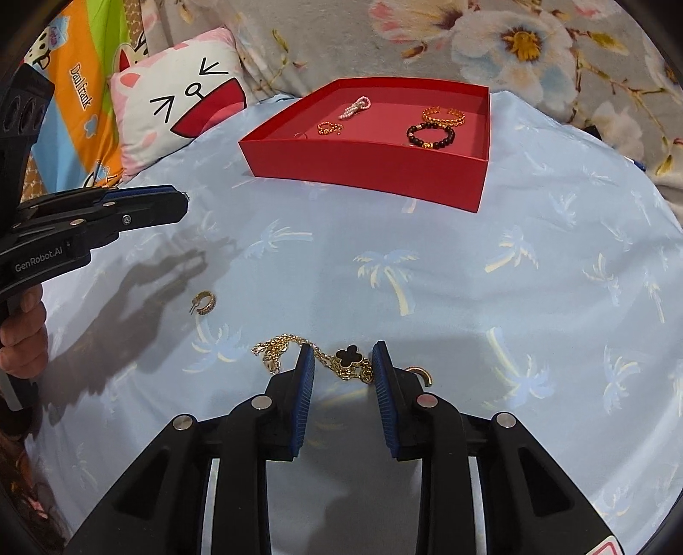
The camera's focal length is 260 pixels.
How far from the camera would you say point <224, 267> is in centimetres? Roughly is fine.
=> 18
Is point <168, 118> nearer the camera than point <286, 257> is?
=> no
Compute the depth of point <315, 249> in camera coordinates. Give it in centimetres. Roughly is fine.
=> 18
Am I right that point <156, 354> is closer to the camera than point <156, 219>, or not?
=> no
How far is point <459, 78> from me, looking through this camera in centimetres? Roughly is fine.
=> 33
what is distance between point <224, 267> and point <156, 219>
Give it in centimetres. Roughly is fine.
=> 7
